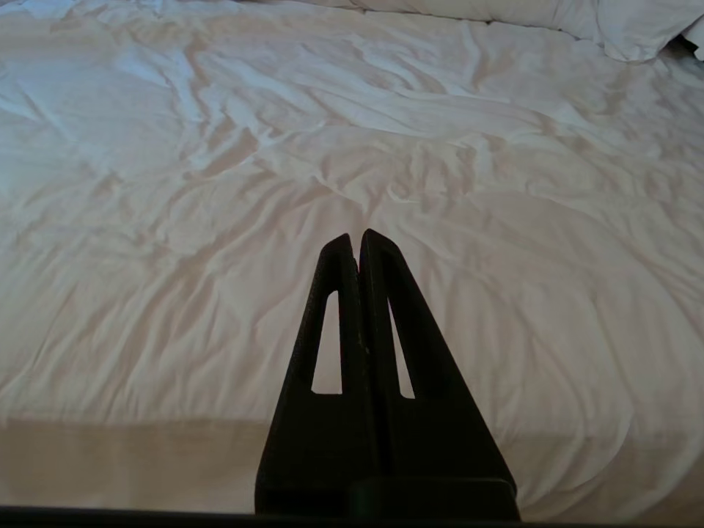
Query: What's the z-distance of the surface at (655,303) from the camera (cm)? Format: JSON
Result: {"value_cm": 49.4}
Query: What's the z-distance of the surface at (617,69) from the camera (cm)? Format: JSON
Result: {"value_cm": 99.6}
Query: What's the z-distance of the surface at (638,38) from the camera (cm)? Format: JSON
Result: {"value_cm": 103.8}
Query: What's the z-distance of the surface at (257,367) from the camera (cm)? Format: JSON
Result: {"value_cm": 40.6}
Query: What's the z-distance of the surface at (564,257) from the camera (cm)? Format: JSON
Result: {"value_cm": 53.6}
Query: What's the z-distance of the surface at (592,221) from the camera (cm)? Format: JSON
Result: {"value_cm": 59.0}
